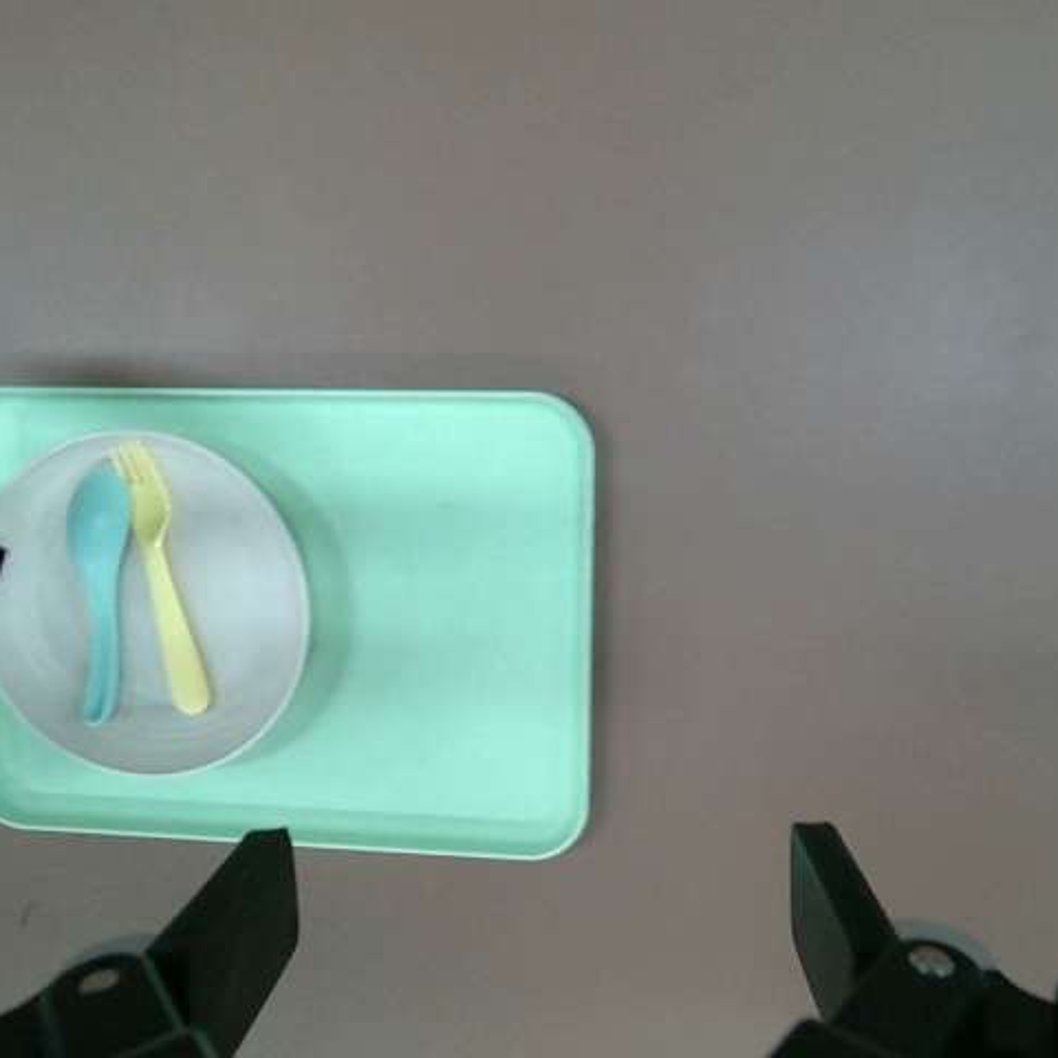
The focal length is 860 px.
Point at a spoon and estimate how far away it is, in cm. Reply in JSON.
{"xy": [98, 516], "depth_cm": 46.5}
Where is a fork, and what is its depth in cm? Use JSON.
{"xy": [150, 512], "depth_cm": 47.5}
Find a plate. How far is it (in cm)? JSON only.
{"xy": [234, 560], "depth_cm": 48.5}
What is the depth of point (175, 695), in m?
0.491
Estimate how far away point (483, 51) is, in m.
0.443
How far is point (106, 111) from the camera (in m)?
0.465
